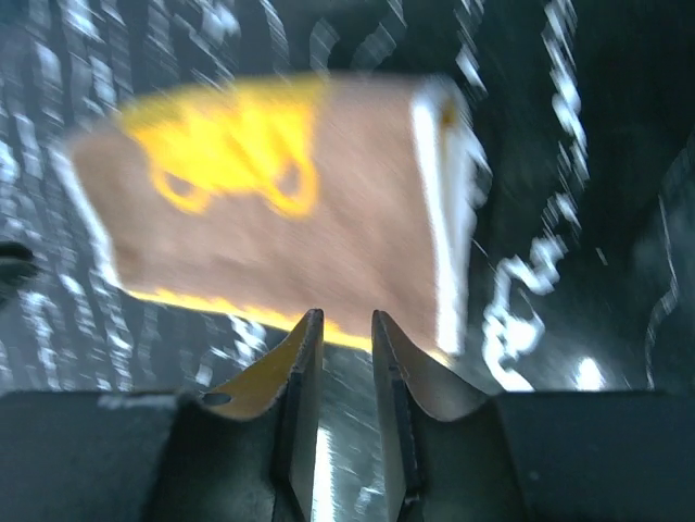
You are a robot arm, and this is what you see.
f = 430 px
Estimate the distance from the camera to pixel (299, 239). Use cm. Roughly is fine. Number only.
23
Pixel (582, 495) from pixel (5, 313), distance? Use cm. Roughly is fine. Number only.
62
Which has more distance from the camera: pixel (275, 25) or pixel (399, 448)?
pixel (275, 25)
What is the distance between pixel (301, 82) and pixel (275, 25), measured point to point? Use cm. Roughly is fine. Number only.
3
Depth of pixel (5, 313) from the viewer? Use cm. Roughly is fine. Number only.
48
pixel (582, 495) vs pixel (301, 82), which is further away
pixel (301, 82)
